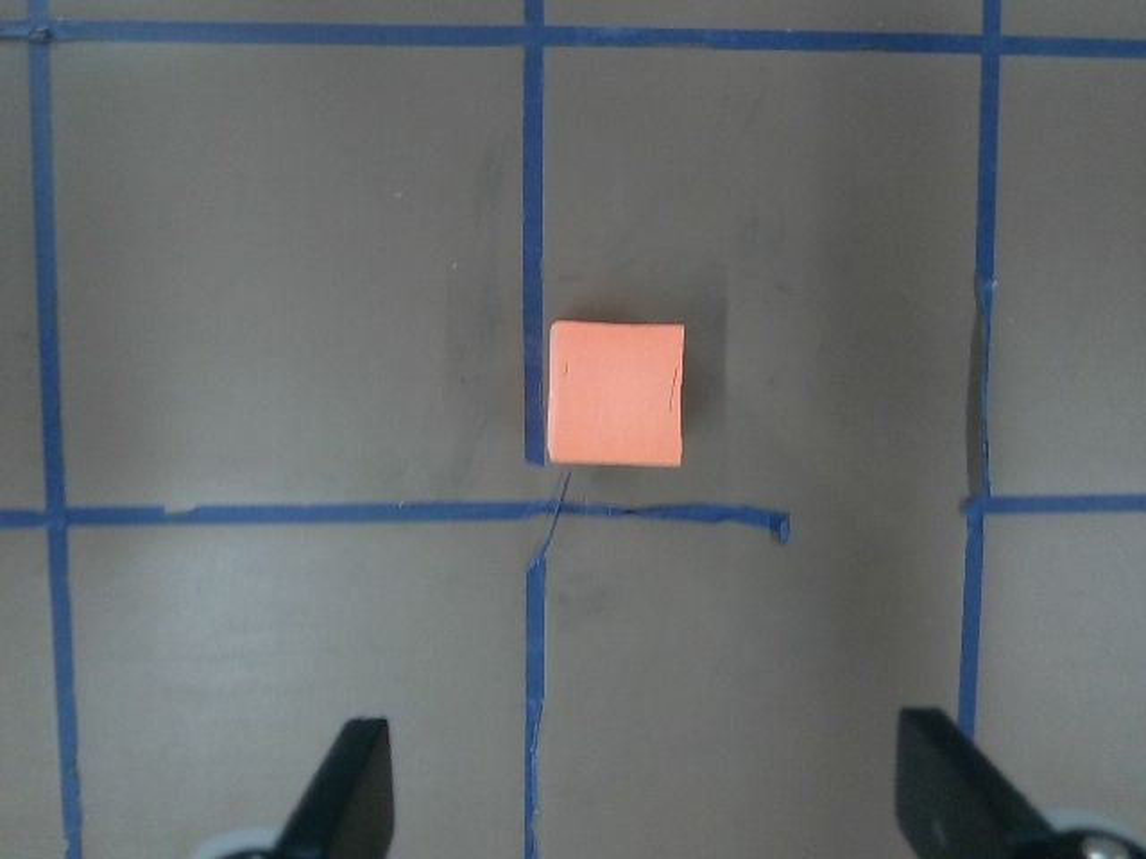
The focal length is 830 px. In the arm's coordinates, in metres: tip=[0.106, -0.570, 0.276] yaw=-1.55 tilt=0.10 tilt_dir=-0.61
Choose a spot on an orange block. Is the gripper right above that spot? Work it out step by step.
Orange block: pixel (615, 374)
Spot straight below the gripper: (573, 531)
Offset right in the image ≈ 0.019 m
Offset up in the image ≈ 0.079 m
Image right, in the arm's axes = (cos(yaw), sin(yaw)) = (cos(-1.55), sin(-1.55)) = (0.021, -1.000)
Image up, in the arm's axes = (-sin(yaw), cos(yaw)) = (1.000, 0.021)
Move = offset right × image right + offset up × image up = 0.019 × (0.021, -1.000) + 0.079 × (1.000, 0.021) = (0.079, -0.017) m
Goal = tip + move = (0.106, -0.570) + (0.079, -0.017) = (0.185, -0.587) m
Length of the move = √(0.079² + (-0.017)²) = 0.081 m
Lined up (within 0.02 m)? 0.081 ≥ 0.02, so no
